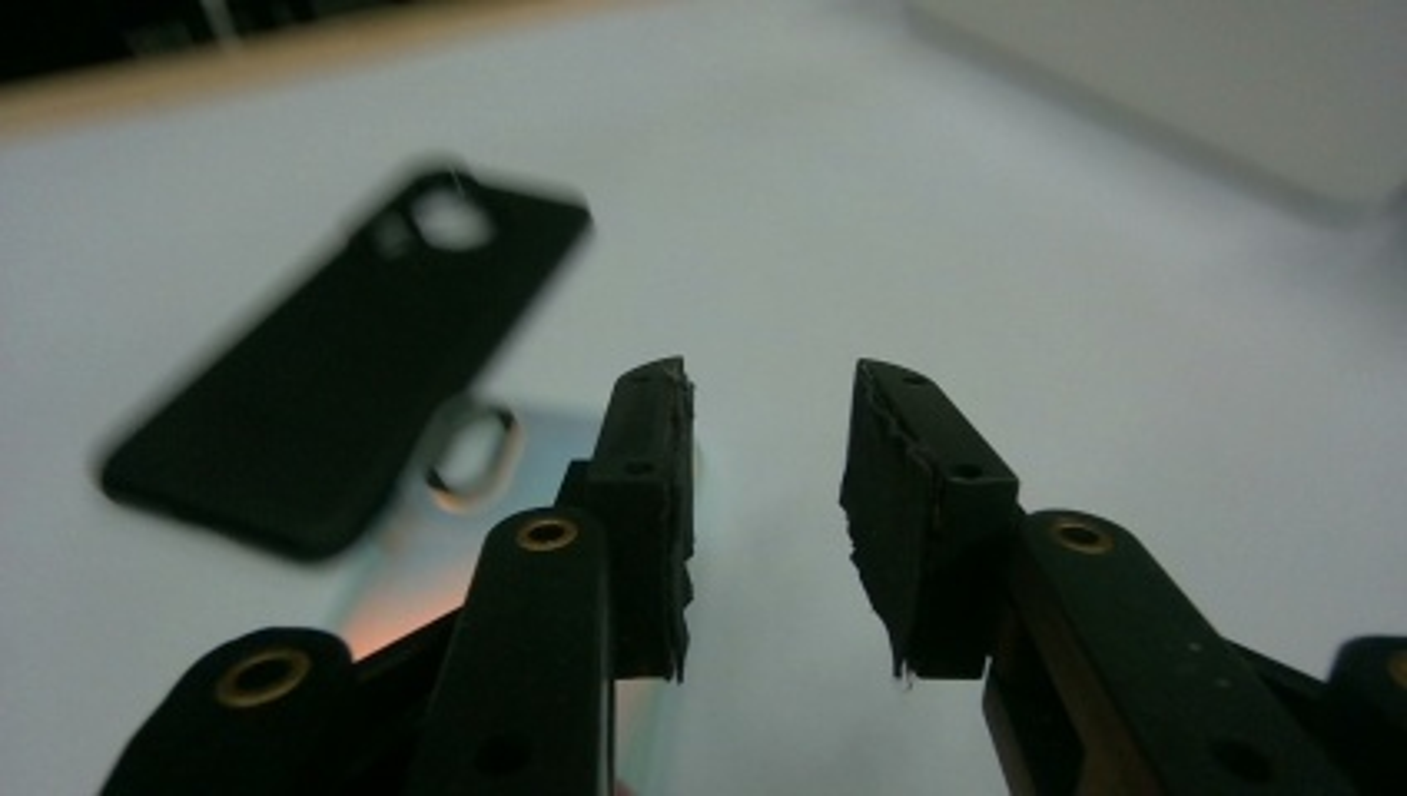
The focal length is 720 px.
### Tell me: right or left, which way does the black phone case near column 333, row 399 have to move to be centred across the width of the photo?
(A) left
(B) right
(B)

### To get to the shiny phone case near column 413, row 562, what vertical direction in the photo does the black phone case near column 333, row 399 need to move in?
(A) down
(B) up
(A)

### To be centred horizontally in the shot, must the shiny phone case near column 413, row 562 move to the right or to the left?
(A) right
(B) left
(A)

